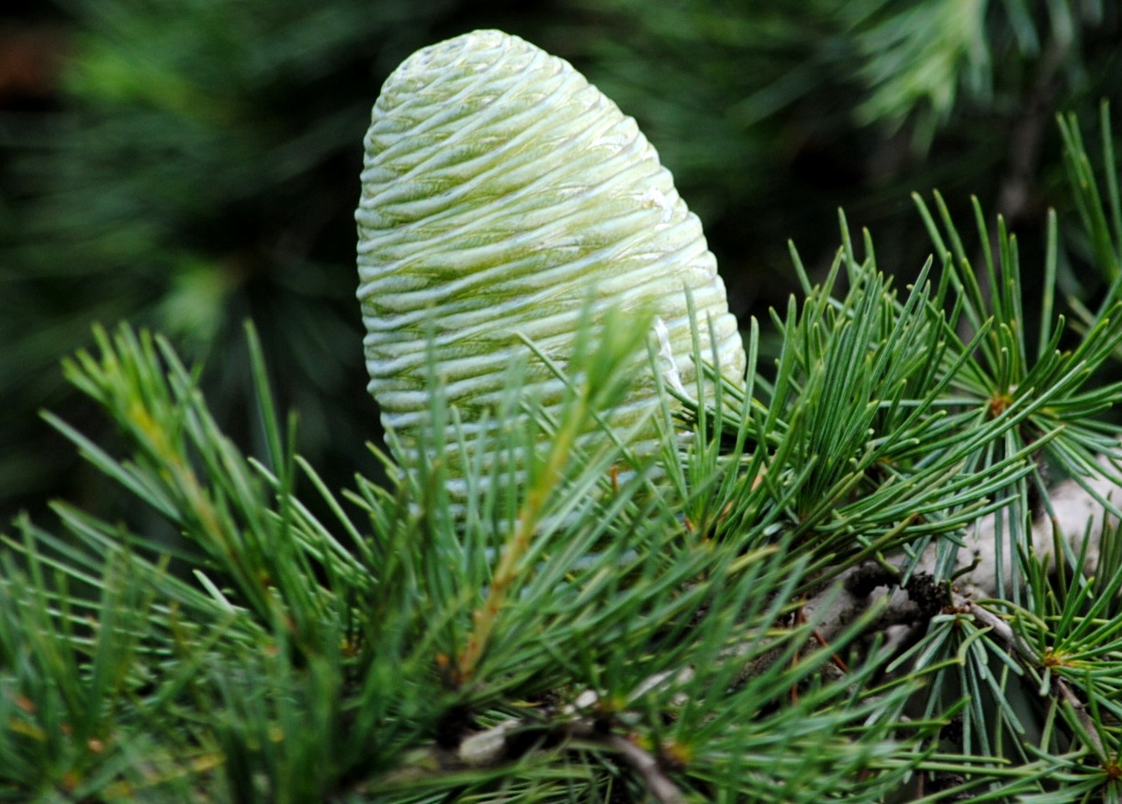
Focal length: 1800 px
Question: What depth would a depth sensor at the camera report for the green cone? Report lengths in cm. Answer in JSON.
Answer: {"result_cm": 27.1}

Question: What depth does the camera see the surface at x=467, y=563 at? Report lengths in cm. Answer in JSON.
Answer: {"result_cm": 22.9}

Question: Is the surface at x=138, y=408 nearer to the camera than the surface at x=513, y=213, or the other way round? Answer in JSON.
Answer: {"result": "surface at x=138, y=408"}

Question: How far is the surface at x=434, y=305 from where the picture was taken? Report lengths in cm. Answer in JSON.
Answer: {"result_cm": 27.2}

